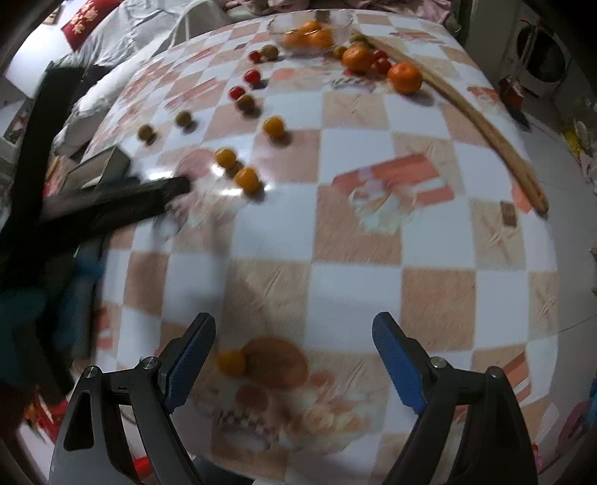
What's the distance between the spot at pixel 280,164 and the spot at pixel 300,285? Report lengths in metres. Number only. 0.107
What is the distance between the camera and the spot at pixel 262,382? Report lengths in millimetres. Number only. 153
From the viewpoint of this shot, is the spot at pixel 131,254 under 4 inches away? No.
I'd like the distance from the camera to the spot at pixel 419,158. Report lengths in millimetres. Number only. 169
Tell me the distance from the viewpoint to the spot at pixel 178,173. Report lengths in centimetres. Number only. 21.9
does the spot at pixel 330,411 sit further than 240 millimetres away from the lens No.
